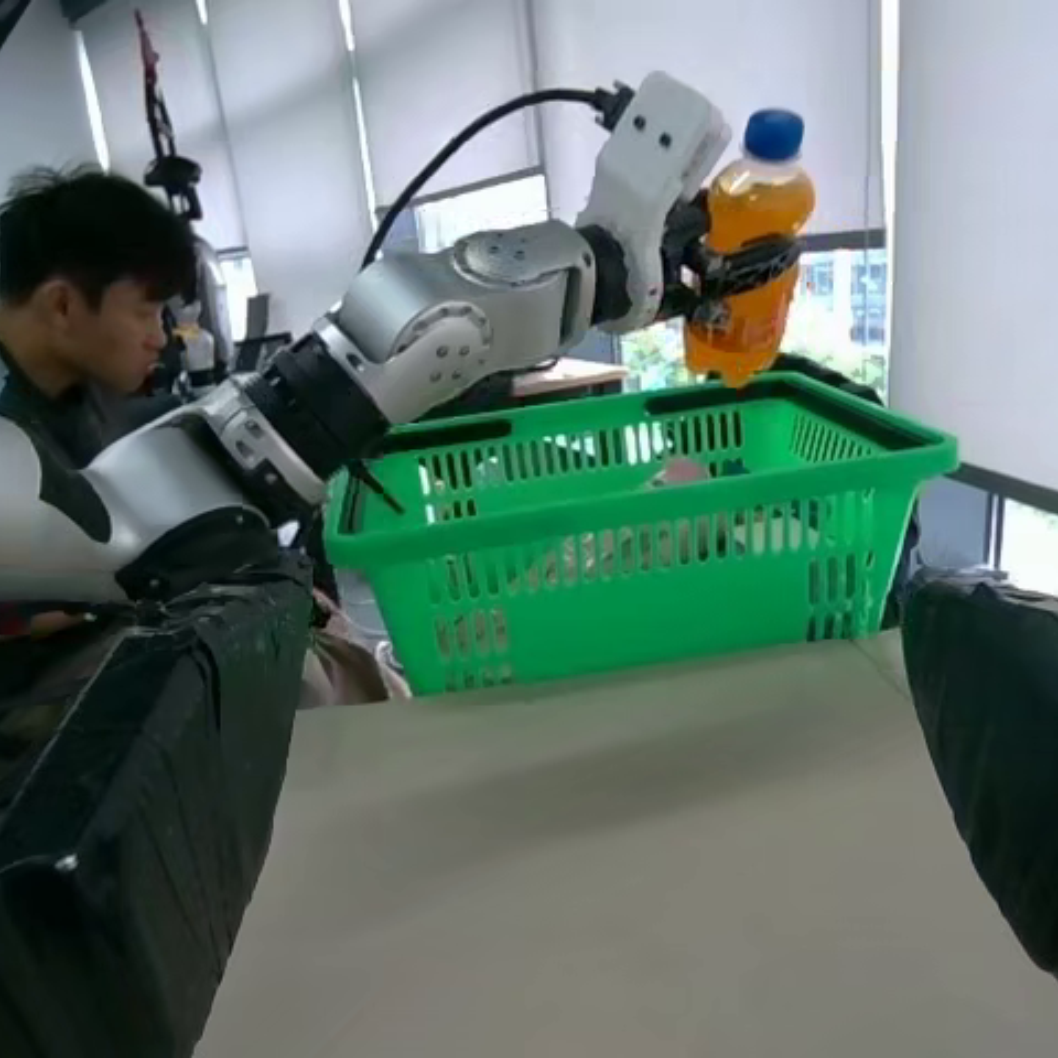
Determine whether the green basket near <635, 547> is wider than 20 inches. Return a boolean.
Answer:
false
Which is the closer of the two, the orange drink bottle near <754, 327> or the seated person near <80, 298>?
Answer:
orange drink bottle
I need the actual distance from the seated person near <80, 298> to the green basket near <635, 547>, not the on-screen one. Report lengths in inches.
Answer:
28.0
